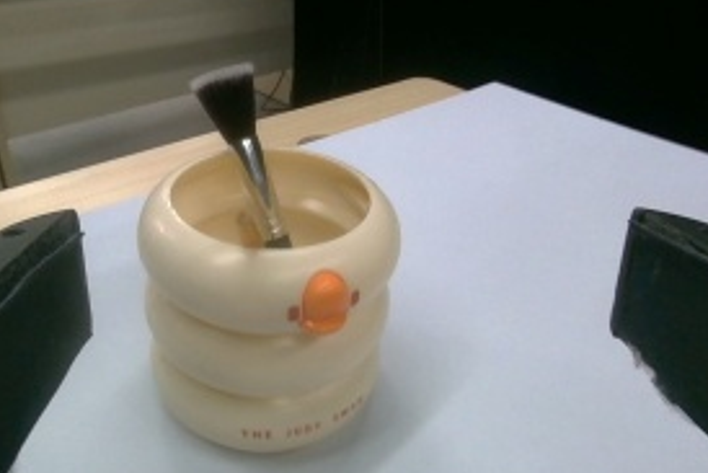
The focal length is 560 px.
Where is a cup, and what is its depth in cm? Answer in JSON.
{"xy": [267, 316], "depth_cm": 18.5}
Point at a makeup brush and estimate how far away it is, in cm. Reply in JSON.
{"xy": [220, 86], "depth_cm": 23.0}
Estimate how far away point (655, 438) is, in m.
0.24
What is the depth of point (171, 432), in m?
0.24
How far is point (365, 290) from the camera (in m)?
0.20
